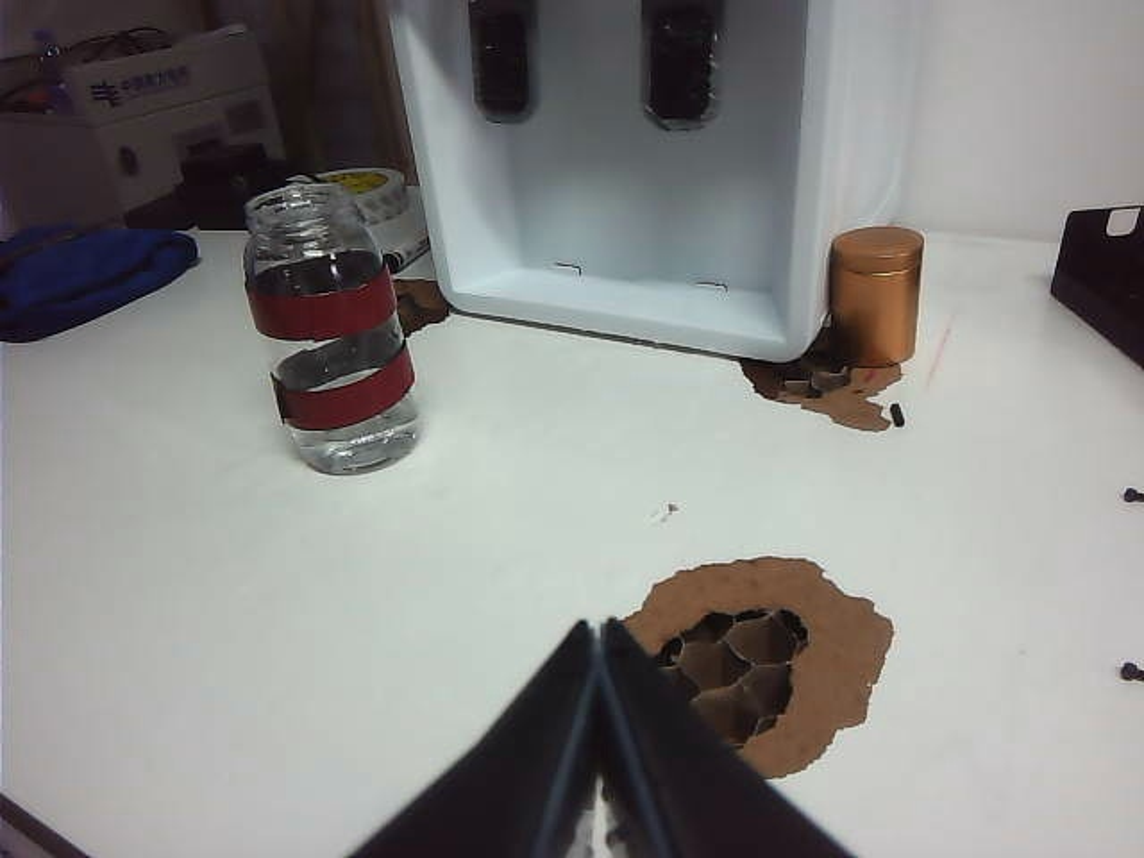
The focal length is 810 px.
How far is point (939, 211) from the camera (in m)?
0.60
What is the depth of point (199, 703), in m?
0.29
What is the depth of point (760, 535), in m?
0.34
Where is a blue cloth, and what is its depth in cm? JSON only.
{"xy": [74, 281], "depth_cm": 62.0}
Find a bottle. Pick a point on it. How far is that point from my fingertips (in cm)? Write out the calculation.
Where the fingertips would meet: at (506, 743), depth ~ 9.6 cm
Bottle: at (319, 286), depth ~ 34.9 cm
Ahead = object depth - fingertip depth = 34.9 - 9.6 = 25.3 cm
Right of the fingertips ~ -10.4 cm
Down from the fingertips ~ -9.7 cm
Straight-line distance = sqrt(ahead**2 + right**2 + down**2) = sqrt(25.3**2 + (-10.4)**2 + (-9.7)**2) = 29.0 cm
